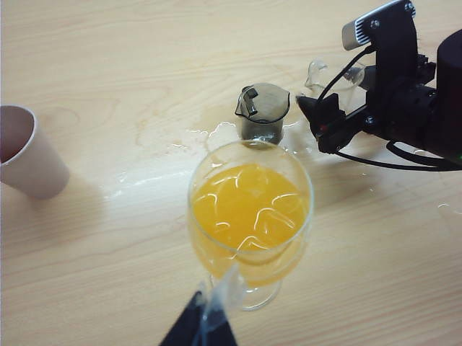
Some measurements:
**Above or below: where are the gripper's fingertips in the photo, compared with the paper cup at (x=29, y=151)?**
The gripper's fingertips appear below the paper cup at (x=29, y=151) in the photo.

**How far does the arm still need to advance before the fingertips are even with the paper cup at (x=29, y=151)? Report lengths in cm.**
Estimated 22.0 cm.

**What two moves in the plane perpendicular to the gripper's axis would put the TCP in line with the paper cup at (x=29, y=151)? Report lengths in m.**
Move 0.192 m left and 0.055 m down.

